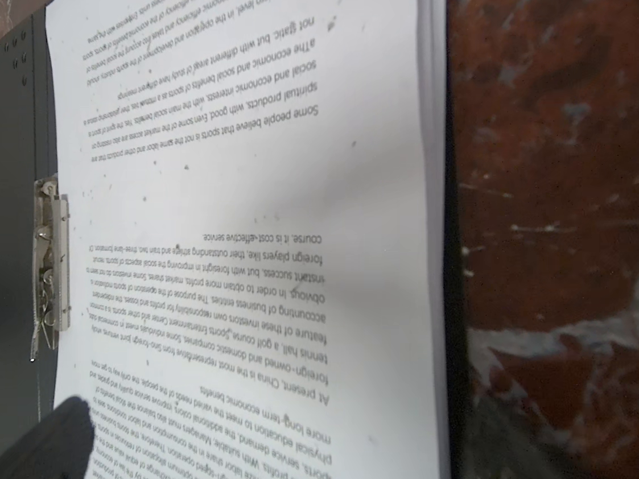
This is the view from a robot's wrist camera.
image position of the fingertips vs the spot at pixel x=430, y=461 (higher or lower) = higher
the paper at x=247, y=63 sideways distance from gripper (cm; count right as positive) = -0.8
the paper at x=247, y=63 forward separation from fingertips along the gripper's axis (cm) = 7.8
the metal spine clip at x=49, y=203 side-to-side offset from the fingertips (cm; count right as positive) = -13.1
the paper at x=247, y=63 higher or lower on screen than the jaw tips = higher
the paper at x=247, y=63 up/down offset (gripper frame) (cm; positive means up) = 6.6
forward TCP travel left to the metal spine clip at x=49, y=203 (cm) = 14.0
